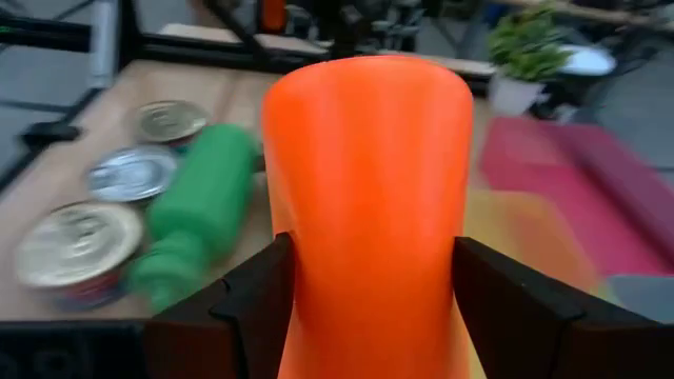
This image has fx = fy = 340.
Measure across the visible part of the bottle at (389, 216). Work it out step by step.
Actual size ≈ 5.8 cm
Opposite edges: (273, 216), (462, 216)
Size in the image = 462 - 273 = 189 px
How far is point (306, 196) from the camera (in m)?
0.095
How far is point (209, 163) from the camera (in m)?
0.310
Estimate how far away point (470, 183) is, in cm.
45.7
